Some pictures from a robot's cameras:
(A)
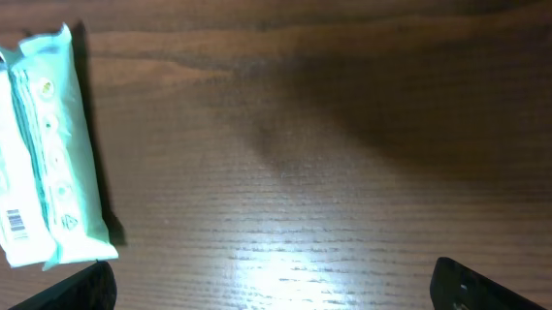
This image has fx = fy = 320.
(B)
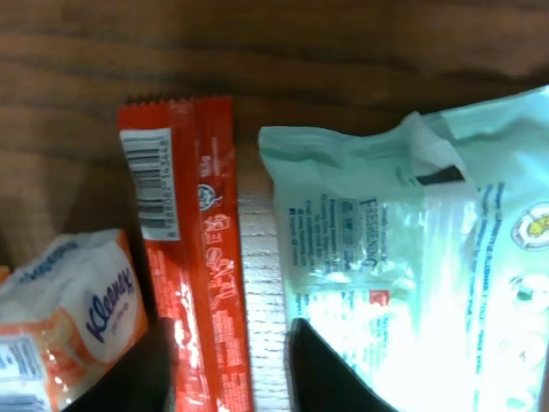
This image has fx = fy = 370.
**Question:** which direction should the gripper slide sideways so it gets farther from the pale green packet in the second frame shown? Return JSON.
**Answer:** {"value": "left"}

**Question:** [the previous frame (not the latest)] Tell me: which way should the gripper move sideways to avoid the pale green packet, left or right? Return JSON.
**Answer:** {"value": "right"}

